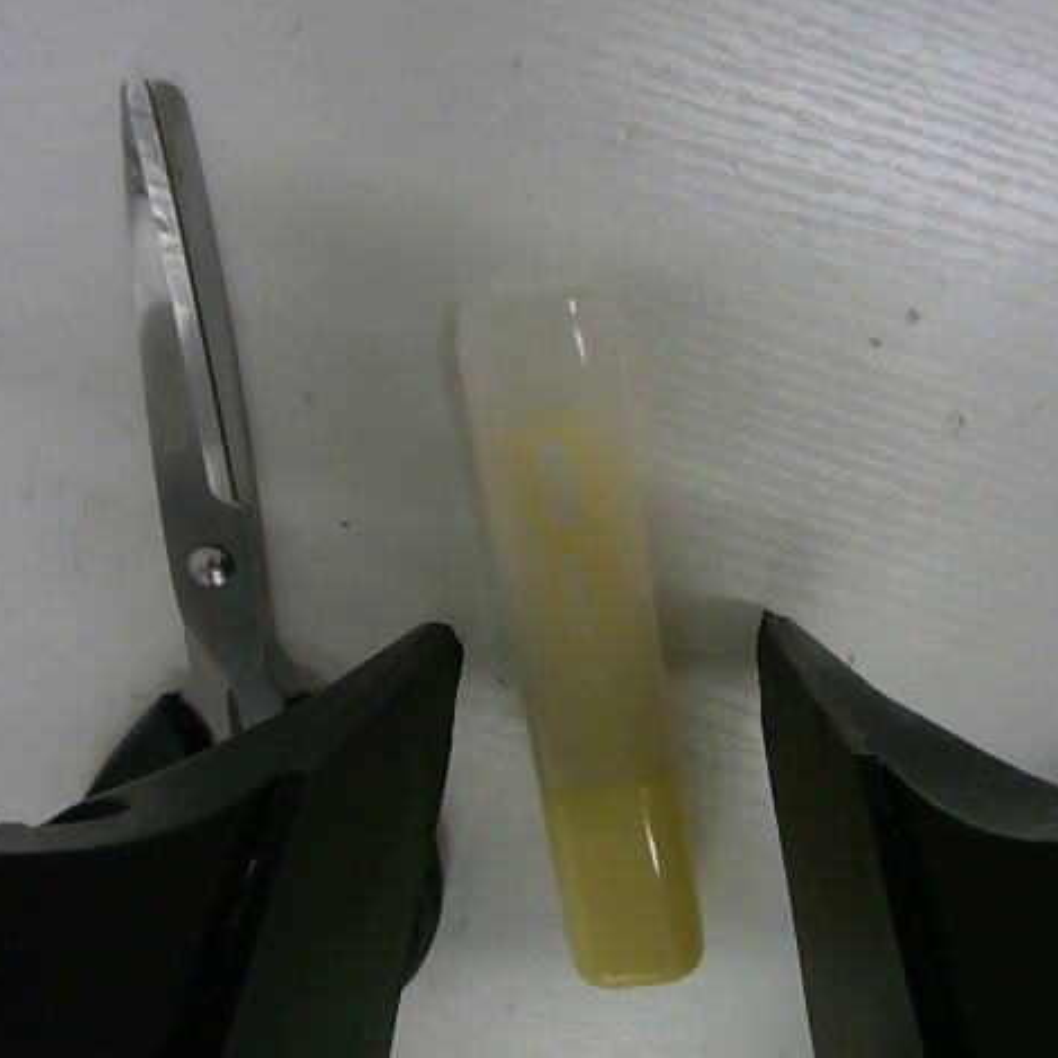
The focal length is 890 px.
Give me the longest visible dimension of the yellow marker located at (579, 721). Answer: 0.116 m.
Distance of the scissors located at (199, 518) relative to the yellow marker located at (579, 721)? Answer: 0.069 m.
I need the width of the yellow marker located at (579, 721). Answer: 0.023 m.
